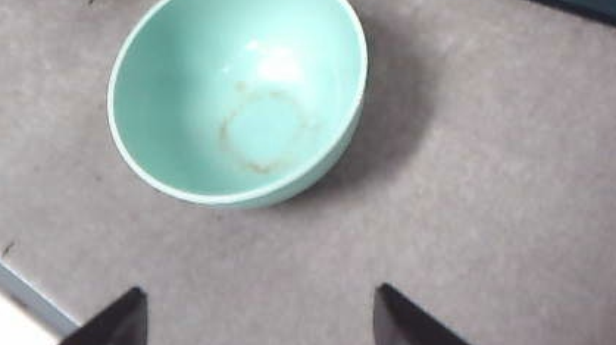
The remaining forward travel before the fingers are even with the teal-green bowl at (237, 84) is 0.236 m.
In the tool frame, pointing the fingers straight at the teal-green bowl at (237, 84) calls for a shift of 0.011 m left and 0.023 m down.
